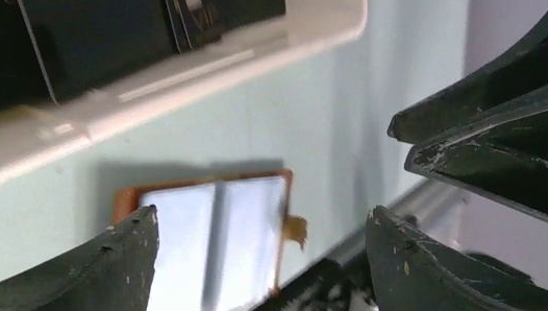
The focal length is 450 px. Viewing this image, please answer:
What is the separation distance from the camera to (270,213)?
1.105ft

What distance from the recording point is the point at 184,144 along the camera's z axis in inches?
10.81

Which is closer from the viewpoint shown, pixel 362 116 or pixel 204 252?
pixel 204 252

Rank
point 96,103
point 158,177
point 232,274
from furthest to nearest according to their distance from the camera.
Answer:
point 232,274 → point 158,177 → point 96,103

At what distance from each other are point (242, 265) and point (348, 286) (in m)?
0.169

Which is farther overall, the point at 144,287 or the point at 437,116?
the point at 437,116

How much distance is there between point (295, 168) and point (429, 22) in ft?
0.899

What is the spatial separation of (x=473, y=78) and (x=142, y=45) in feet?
0.554

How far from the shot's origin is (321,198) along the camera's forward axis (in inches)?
15.91

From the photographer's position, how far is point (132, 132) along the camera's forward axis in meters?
0.246

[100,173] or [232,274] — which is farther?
[232,274]

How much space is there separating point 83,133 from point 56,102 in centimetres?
3.3

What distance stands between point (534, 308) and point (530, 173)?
0.497ft

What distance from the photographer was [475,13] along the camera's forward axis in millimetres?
619

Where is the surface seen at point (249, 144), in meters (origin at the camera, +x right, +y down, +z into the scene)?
(-0.018, -0.008, 0.320)

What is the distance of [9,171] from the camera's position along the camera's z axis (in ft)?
0.470

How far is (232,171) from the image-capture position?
311mm

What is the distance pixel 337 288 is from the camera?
433mm

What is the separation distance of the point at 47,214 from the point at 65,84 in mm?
70

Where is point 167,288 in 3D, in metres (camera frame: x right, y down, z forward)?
(-0.066, 0.082, 0.272)

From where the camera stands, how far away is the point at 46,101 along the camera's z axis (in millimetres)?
186

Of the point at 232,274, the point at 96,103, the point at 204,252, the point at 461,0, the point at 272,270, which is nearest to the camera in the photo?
the point at 96,103

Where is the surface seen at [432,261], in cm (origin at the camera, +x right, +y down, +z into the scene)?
(3.5, 2.3, 9.8)
